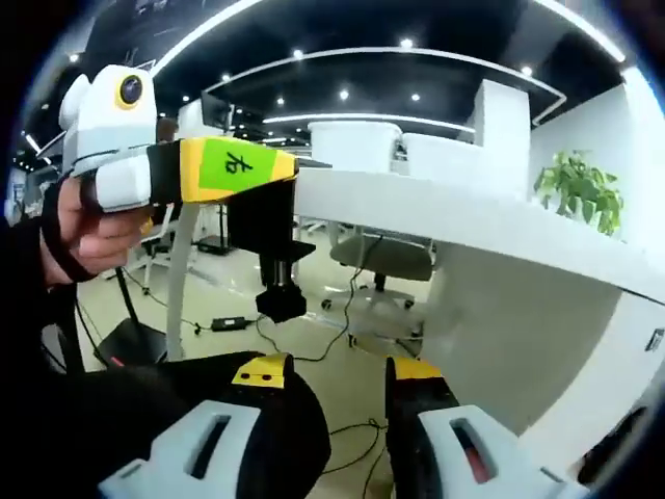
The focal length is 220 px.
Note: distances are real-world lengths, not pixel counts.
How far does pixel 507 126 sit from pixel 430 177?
8.484 ft

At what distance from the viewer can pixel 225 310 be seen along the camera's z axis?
113.3 centimetres

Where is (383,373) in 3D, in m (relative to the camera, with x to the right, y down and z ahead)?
(0.185, 0.549, 0.847)

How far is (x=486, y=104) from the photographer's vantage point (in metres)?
2.002

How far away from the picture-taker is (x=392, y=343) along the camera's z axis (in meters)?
1.052

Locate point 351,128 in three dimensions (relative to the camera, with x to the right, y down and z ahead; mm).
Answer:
(43, -541, 875)

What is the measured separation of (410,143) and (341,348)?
990 millimetres

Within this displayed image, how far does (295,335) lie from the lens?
3.424 ft

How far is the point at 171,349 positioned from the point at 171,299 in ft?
0.769

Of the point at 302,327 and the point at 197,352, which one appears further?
the point at 302,327

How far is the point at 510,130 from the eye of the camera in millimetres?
1992

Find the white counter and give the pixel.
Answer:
[469, 224]

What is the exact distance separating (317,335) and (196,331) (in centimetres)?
64.3

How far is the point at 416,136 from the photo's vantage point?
2.628 feet

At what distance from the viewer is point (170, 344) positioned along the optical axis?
579 millimetres

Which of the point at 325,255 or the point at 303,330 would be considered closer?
the point at 303,330

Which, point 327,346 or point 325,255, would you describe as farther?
point 325,255

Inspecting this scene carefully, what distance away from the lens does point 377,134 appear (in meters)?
0.852

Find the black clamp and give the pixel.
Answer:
(265,234)
